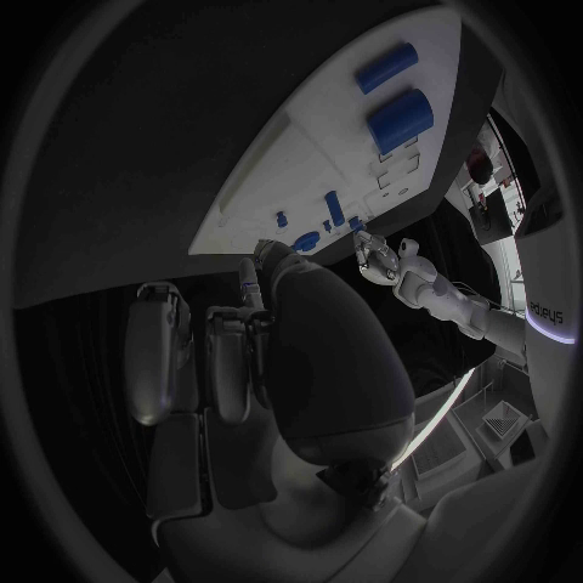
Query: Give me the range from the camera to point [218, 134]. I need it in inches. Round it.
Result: Roughly 4 inches from the viewpoint.
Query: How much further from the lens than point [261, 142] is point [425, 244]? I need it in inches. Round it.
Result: Looks like 35 inches.
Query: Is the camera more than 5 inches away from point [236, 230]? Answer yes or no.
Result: Yes
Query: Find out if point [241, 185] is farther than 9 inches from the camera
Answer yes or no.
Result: No
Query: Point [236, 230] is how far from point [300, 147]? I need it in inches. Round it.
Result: About 6 inches apart.
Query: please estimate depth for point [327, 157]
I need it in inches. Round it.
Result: About 6 inches from the camera.
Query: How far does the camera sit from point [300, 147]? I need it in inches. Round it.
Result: About 5 inches from the camera.
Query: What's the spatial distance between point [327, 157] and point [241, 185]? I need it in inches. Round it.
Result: Roughly 4 inches in a straight line.
